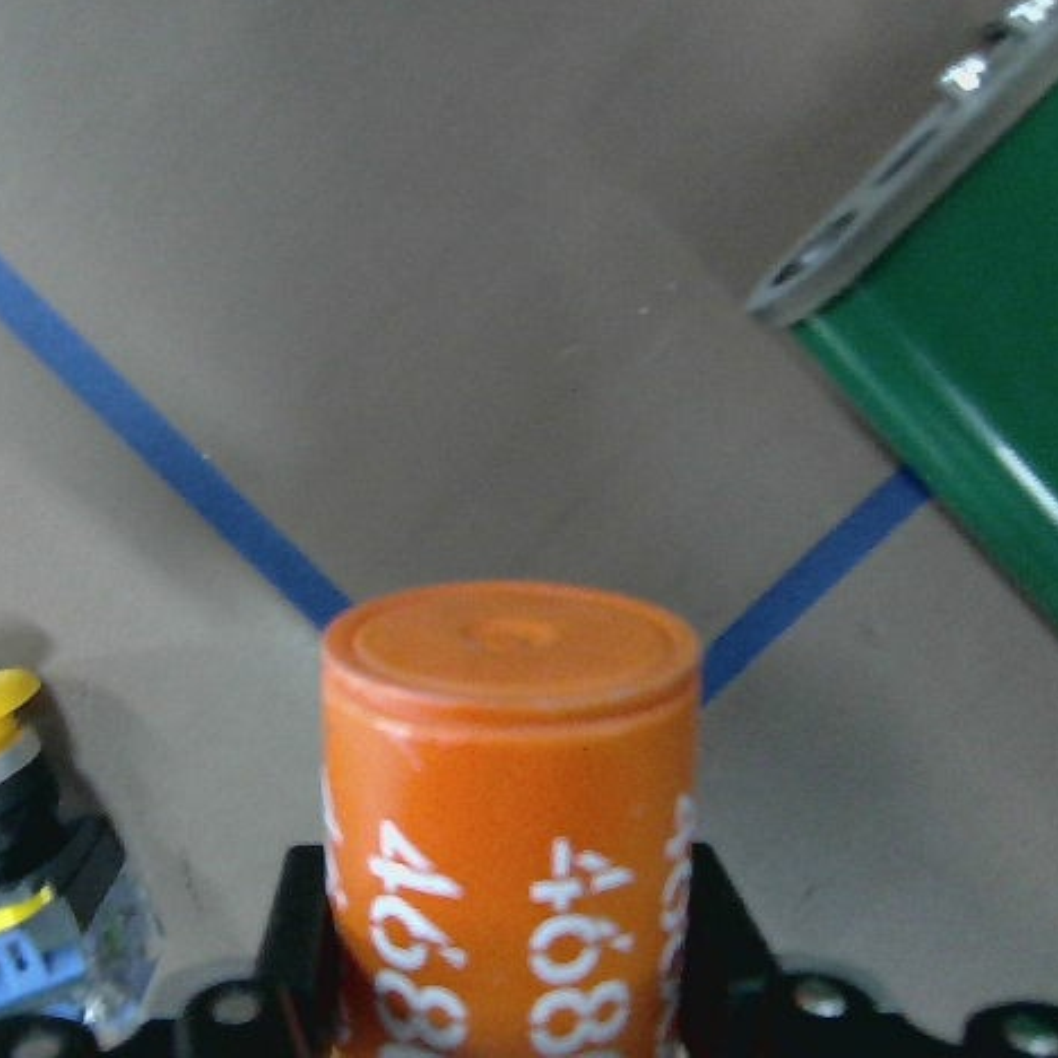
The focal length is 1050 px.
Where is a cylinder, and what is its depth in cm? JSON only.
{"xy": [514, 720], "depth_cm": 11.5}
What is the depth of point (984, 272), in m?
0.156
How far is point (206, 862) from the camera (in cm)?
24.9
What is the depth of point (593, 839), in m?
0.119
